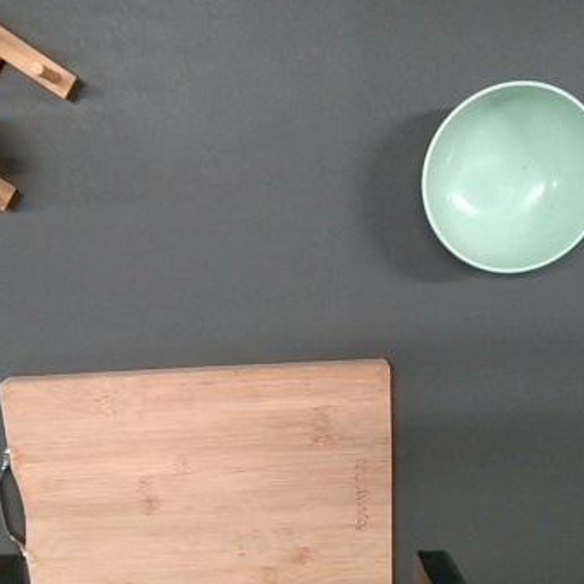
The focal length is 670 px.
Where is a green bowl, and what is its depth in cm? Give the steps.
Position in the image: (517, 165)
Edges: (471, 264), (559, 89)
Size in pixels = sqrt((559 - 471)**2 + (264 - 89)**2) = 196 px
Actual size ~ 13.5 cm
Distance = focal length * actual size / size in pixels = 670 * 13.5 / 196 = 46.1 cm
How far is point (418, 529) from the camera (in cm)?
60.4
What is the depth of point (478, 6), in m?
0.499
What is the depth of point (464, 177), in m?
0.515
